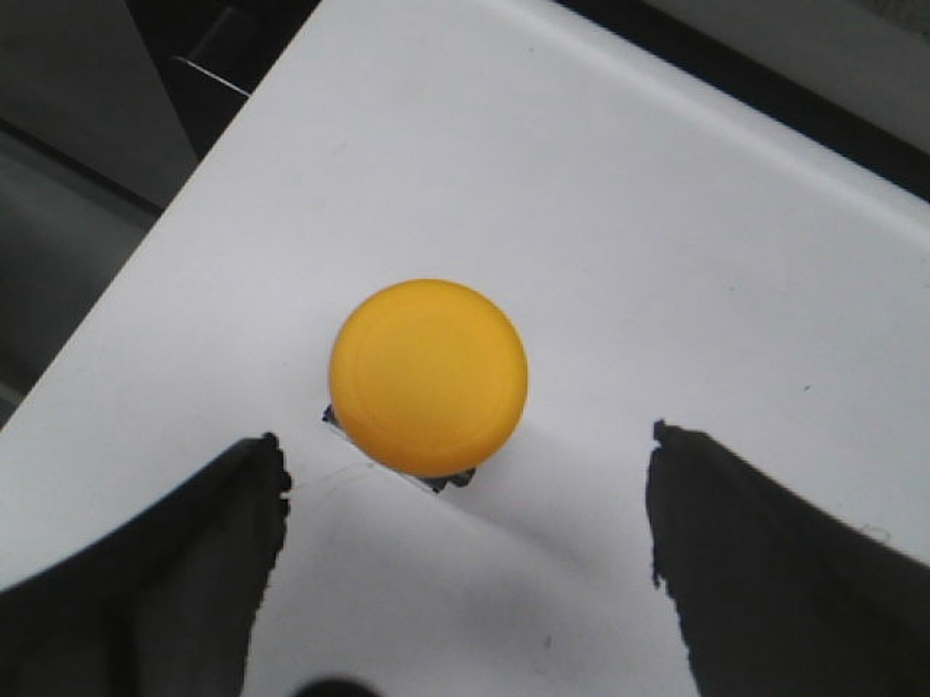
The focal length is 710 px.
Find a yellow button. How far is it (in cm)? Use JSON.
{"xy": [427, 366], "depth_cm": 13.5}
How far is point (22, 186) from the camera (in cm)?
94.1
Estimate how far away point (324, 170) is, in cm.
22.4
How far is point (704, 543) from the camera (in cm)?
9.9
